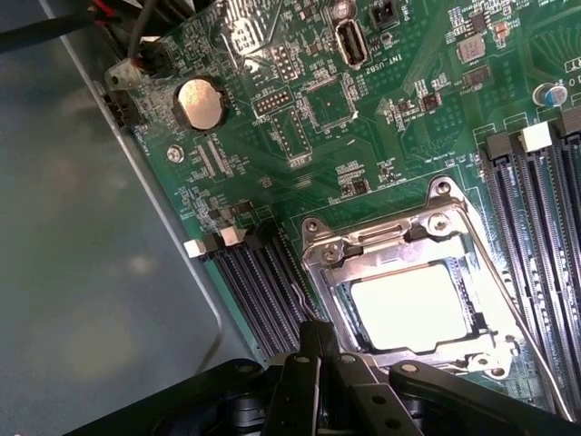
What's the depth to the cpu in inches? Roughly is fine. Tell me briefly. The cpu lies at roughly 6 in from the camera.
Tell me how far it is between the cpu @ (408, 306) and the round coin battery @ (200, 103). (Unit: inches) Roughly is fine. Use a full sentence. Going straight from the cpu to the round coin battery covers 5 in.
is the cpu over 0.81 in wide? Yep
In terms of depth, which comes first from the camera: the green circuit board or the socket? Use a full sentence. Between the green circuit board and the socket, the one more in the foreground is the green circuit board.
